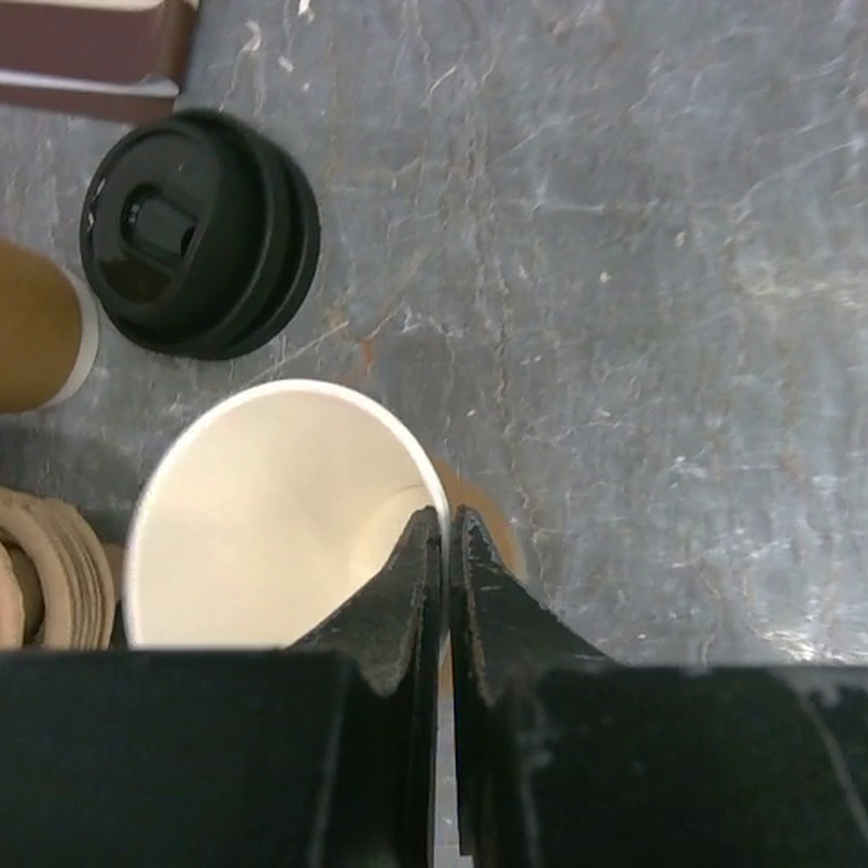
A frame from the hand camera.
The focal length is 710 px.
The black lid measures 8.6 centimeters across.
